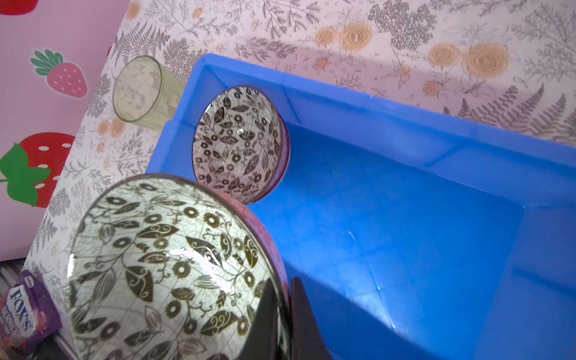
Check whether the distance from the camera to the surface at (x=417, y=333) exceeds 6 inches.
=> Yes.
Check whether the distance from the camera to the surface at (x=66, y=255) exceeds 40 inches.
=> No.
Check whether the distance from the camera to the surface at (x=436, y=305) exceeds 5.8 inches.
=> Yes.
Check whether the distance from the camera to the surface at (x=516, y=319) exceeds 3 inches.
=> Yes.
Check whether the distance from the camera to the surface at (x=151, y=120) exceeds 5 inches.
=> Yes.
